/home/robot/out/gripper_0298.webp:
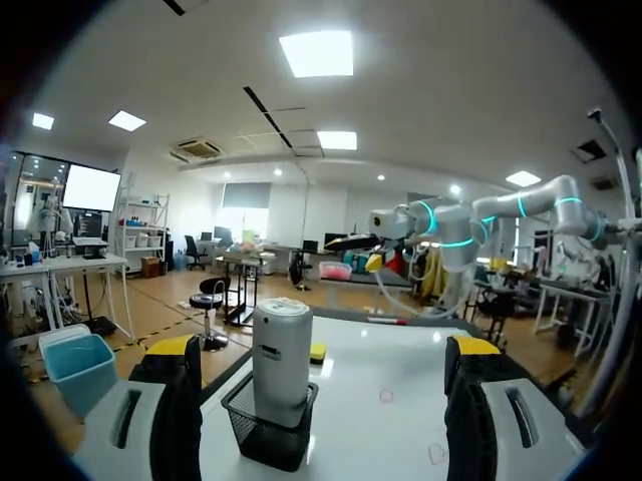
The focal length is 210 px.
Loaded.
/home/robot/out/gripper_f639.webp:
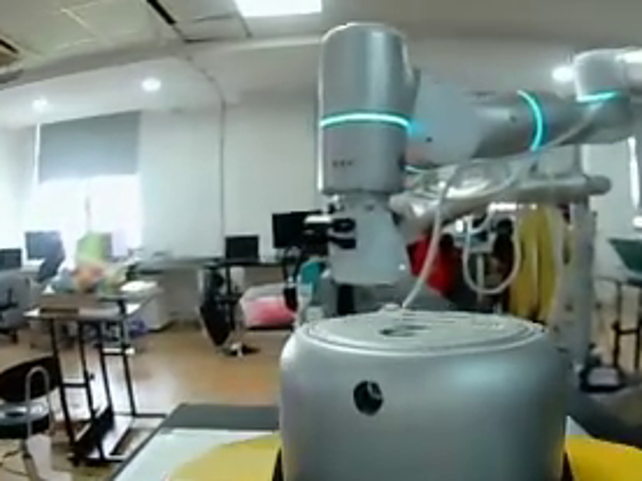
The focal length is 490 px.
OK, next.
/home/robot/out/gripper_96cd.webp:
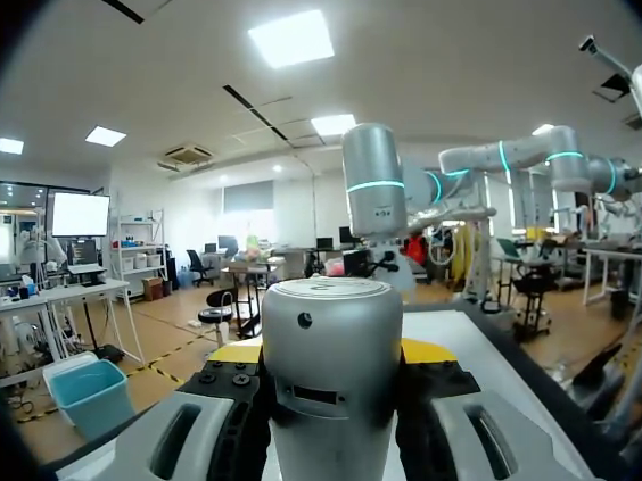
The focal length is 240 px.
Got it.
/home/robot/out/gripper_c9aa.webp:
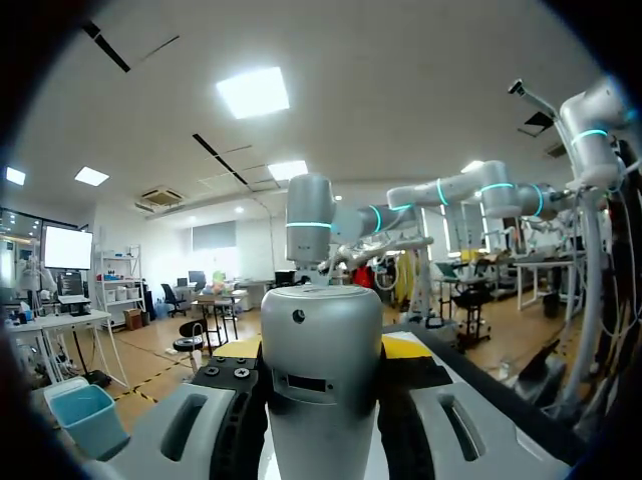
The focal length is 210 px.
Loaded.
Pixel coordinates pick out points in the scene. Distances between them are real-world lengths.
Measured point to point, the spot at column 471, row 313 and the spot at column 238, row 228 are 5.04 m apart.
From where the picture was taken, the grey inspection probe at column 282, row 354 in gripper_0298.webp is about 0.14 m away.
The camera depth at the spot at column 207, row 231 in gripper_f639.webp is 4.84 m.
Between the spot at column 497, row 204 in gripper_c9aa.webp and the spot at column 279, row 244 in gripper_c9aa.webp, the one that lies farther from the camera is the spot at column 279, row 244 in gripper_c9aa.webp.
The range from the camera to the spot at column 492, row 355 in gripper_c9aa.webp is 1.36 m.
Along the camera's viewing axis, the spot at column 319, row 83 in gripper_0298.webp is 1.73 m out.
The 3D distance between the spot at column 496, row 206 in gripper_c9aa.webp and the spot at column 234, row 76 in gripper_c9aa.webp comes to 1.94 m.
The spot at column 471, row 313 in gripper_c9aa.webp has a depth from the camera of 2.05 m.
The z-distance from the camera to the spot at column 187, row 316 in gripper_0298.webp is 2.00 m.
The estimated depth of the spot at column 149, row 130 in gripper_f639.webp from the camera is 4.85 m.
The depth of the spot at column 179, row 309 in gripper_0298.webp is 2.13 m.
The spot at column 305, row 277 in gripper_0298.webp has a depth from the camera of 4.84 m.
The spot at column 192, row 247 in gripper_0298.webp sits 4.34 m from the camera.
